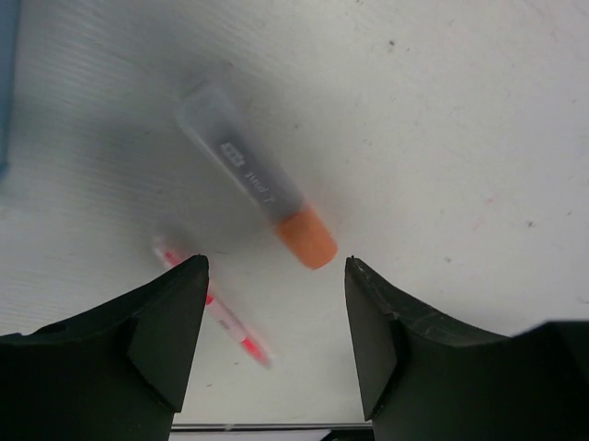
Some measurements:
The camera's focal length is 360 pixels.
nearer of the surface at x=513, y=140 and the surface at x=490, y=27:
the surface at x=490, y=27
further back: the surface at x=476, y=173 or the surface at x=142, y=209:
the surface at x=476, y=173
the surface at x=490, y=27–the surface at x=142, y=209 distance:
0.180 m
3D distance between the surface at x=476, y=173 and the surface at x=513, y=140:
0.026 m
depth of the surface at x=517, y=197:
0.231 m
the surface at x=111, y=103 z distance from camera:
0.143 m
